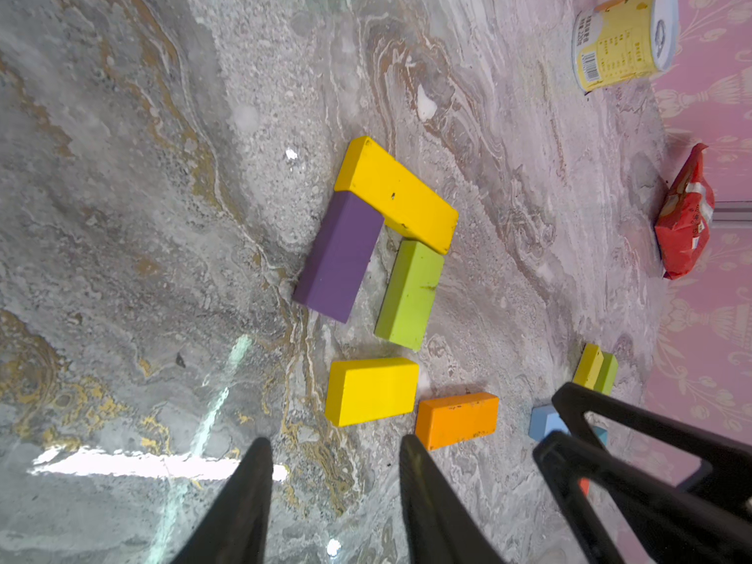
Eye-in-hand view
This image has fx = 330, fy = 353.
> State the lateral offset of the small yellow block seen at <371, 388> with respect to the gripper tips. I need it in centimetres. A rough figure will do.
2 right
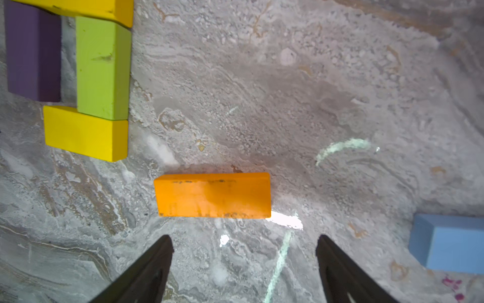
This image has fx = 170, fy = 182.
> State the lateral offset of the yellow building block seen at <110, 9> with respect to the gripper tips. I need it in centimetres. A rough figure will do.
9 left
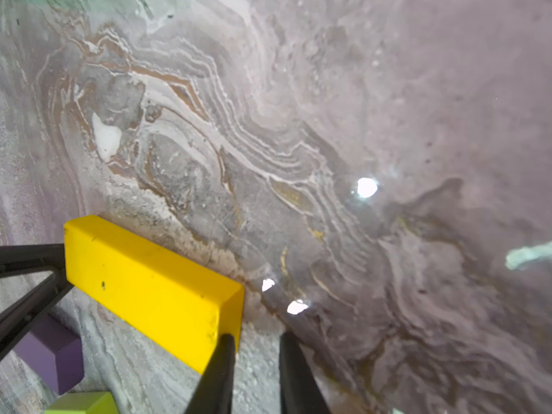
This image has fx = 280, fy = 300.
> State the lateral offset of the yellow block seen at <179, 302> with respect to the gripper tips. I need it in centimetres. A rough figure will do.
3 left
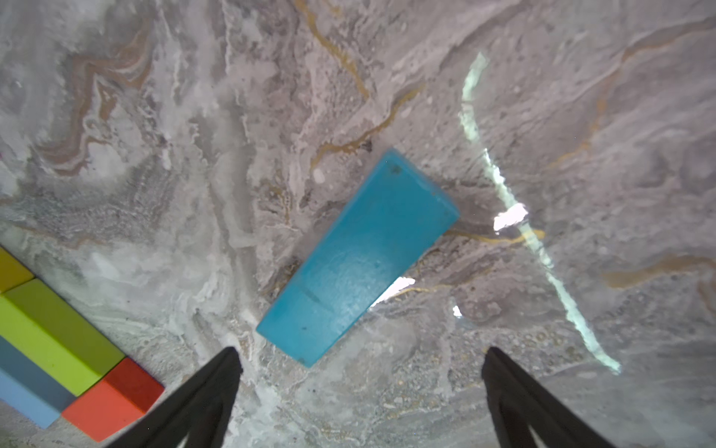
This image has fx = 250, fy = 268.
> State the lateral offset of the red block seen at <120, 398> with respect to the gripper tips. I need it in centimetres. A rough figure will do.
13 left
